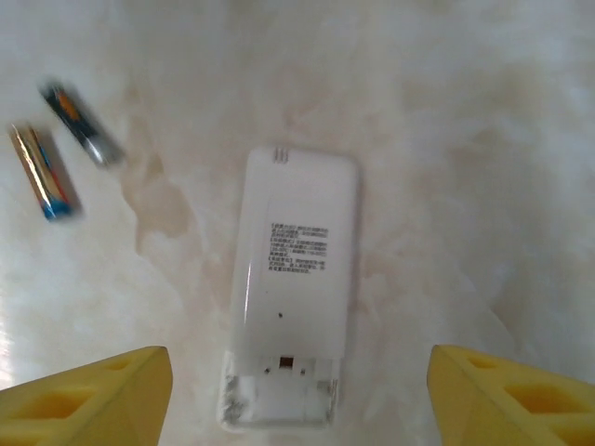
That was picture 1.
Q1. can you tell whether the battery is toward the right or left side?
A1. Left

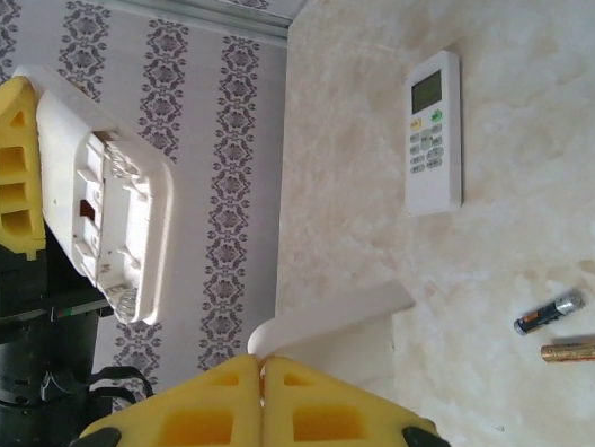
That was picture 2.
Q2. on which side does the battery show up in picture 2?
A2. Right

